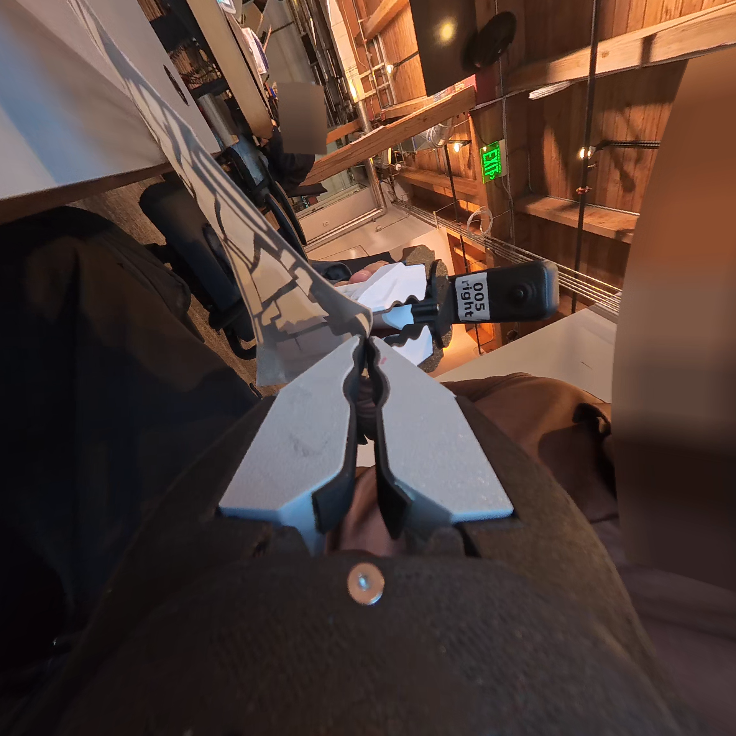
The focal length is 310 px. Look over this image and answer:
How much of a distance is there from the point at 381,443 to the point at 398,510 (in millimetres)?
16

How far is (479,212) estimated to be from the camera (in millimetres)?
4053

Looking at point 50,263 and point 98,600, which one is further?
point 50,263

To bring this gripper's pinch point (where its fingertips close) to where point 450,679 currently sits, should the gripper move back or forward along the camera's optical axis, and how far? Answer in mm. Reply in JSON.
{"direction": "back", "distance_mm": 112}

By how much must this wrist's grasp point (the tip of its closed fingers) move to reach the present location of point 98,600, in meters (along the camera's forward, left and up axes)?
(0.022, 0.152, -0.146)

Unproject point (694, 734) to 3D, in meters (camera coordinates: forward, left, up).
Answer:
(0.040, -0.042, -0.047)

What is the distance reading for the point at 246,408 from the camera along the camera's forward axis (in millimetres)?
333

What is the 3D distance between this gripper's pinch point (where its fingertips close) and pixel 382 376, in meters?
0.051

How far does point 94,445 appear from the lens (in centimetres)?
20.8

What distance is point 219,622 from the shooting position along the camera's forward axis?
45mm

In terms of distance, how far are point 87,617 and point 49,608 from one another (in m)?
0.018

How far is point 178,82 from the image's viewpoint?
13.84 inches

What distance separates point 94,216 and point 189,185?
1.980 feet

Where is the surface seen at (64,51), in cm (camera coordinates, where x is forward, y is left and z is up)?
(13.8, 13.5, 14.1)

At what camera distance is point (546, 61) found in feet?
8.844

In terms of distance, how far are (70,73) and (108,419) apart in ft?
0.639

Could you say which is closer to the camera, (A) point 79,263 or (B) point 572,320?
(A) point 79,263

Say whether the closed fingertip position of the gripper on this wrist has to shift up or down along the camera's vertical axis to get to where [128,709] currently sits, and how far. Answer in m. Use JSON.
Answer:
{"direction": "down", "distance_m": 0.057}

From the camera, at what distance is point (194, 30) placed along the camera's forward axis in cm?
38.0

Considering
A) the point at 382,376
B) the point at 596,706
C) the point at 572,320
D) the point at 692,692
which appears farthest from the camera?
the point at 572,320

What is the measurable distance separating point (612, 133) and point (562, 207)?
28.91 inches

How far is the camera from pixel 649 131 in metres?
2.424

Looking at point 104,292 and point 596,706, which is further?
point 104,292

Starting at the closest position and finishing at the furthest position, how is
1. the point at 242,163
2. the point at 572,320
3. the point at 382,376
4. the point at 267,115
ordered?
the point at 382,376 → the point at 267,115 → the point at 242,163 → the point at 572,320

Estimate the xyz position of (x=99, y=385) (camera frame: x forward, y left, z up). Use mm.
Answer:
(228, 198, -13)

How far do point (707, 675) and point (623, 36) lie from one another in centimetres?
366.8

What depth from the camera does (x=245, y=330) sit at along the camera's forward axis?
3.253 ft
